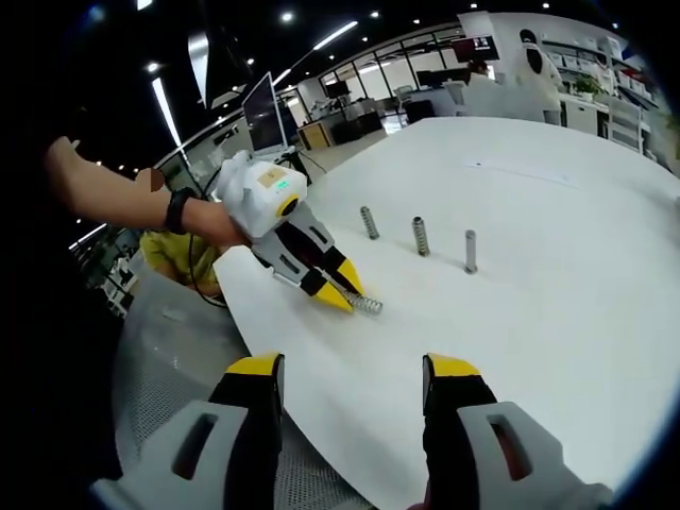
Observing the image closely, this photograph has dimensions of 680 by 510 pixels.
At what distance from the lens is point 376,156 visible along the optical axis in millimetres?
707

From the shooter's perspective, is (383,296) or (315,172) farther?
(315,172)

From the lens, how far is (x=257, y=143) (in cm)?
70.8

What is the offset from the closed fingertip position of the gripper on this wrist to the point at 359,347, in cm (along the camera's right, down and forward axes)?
(0.7, 3.6, 11.1)

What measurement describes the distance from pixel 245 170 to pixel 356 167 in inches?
22.55

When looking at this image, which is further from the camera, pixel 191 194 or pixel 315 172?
pixel 315 172

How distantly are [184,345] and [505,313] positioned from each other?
465 mm

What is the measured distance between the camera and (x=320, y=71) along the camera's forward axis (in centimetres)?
449.4

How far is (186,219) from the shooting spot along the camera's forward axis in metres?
0.225

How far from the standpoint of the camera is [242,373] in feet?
0.261

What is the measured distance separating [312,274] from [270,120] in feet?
1.783

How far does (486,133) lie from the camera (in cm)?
58.7

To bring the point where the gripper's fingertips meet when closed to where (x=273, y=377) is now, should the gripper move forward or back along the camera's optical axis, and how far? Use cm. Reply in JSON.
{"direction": "back", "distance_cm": 4.5}

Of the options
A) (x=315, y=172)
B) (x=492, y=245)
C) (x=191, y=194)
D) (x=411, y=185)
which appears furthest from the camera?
(x=315, y=172)

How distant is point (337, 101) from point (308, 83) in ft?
4.763

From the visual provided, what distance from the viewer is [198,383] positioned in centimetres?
24.8

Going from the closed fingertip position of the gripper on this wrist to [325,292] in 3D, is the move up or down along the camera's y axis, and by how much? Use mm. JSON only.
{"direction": "up", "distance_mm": 26}

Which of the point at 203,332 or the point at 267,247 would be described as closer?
the point at 267,247

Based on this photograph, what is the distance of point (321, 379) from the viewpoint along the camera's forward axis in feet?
0.729

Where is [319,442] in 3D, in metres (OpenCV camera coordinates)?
(-0.030, 0.181, 0.167)

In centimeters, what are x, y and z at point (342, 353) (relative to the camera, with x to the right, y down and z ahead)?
(-0.8, 10.6, 24.0)

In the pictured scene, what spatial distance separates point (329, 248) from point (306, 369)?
146mm

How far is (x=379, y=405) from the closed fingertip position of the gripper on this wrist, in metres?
0.098

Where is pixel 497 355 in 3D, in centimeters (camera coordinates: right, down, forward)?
(14.2, 9.2, 16.8)

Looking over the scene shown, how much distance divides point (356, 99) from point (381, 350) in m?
6.031

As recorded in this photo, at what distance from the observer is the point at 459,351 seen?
7.48 inches

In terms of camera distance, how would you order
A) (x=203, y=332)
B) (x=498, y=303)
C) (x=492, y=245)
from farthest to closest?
(x=203, y=332) > (x=492, y=245) > (x=498, y=303)
